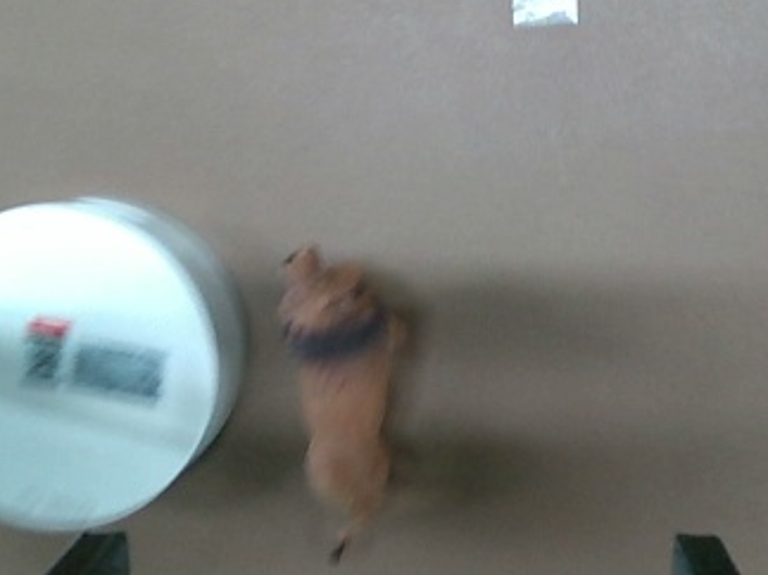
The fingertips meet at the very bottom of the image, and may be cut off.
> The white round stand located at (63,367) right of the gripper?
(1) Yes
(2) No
(2) No
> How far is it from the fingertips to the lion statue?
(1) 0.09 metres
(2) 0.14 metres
(2) 0.14 metres
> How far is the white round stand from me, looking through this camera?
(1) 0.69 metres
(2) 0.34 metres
(2) 0.34 metres
